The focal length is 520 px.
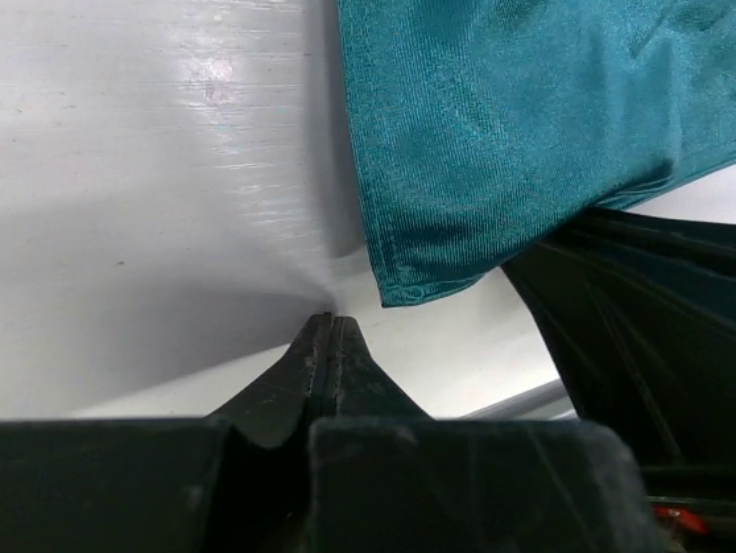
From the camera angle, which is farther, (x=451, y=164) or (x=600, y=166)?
(x=600, y=166)

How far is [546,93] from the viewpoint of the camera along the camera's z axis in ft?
0.462

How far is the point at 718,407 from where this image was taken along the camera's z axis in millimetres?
117

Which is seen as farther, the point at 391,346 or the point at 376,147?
the point at 391,346

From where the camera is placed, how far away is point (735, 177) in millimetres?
229

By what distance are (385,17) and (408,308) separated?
0.292 ft

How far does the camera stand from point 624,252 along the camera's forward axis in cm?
13.0

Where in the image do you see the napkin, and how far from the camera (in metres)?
(508, 103), 0.135 metres

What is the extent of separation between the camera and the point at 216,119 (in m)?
0.102

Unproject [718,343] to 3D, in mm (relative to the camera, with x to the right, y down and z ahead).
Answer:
(75, 14, 112)

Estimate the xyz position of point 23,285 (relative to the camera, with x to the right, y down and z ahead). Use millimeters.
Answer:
(-71, 2, 103)

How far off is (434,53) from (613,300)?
7.6 centimetres

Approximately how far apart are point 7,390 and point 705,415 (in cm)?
16.0

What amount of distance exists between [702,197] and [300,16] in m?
0.203

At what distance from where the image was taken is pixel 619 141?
0.161 meters

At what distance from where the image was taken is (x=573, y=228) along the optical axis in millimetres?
142

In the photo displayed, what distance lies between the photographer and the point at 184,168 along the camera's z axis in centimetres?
10.5

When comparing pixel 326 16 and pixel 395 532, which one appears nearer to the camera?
pixel 395 532
